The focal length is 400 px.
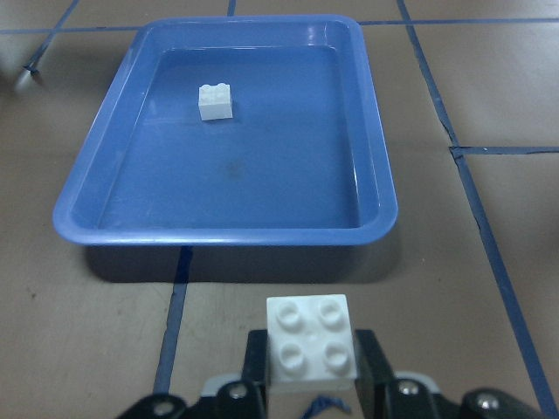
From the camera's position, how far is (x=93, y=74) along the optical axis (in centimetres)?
48.4

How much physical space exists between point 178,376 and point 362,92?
295 mm

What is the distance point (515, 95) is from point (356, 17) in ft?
0.776

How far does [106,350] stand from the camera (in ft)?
0.893

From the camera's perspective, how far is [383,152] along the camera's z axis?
33.8 cm

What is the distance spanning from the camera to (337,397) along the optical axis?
9.83 inches

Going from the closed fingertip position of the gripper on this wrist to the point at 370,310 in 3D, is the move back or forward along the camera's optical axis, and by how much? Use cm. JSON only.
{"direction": "forward", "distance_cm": 12.4}

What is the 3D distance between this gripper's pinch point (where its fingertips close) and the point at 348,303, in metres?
0.133

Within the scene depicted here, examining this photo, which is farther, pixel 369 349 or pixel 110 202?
pixel 110 202

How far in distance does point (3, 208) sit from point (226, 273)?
0.216 m

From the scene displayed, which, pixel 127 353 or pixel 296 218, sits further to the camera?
pixel 296 218

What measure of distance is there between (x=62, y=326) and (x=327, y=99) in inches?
12.69

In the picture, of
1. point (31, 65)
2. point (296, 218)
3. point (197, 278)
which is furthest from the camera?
point (31, 65)

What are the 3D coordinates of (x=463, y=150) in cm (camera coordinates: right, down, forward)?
(17.0, -5.3, 38.4)

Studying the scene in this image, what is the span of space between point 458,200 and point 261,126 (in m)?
0.200

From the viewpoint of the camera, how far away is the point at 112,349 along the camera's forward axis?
0.894ft

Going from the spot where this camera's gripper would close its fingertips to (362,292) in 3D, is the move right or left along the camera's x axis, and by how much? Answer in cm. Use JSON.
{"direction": "right", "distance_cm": 4.5}

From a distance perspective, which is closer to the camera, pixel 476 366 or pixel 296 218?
pixel 476 366

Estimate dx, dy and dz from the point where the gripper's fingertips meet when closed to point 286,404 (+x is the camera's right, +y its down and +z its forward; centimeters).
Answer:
(-1.0, 6.2, 8.8)

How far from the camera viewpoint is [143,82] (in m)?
0.453

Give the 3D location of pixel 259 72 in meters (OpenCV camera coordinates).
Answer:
(-0.029, -0.157, 0.472)

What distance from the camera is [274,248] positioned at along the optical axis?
1.046 feet

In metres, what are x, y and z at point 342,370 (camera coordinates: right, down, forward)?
(0.021, 0.059, 0.146)

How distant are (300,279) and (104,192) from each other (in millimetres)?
192

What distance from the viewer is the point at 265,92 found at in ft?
1.471

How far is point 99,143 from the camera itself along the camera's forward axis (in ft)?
1.189

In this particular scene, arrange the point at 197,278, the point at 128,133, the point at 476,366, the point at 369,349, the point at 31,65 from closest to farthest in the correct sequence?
1. the point at 369,349
2. the point at 476,366
3. the point at 197,278
4. the point at 128,133
5. the point at 31,65
